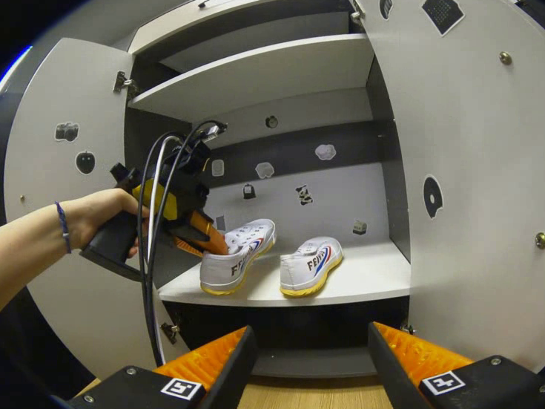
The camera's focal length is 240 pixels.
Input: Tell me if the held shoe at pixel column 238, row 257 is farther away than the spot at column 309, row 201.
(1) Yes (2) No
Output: 2
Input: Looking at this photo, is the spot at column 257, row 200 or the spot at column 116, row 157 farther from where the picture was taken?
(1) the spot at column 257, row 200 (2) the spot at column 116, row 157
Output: 1
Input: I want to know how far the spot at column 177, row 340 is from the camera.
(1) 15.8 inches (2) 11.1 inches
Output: 1
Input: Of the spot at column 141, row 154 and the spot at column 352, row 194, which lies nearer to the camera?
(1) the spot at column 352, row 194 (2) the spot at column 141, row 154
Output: 2
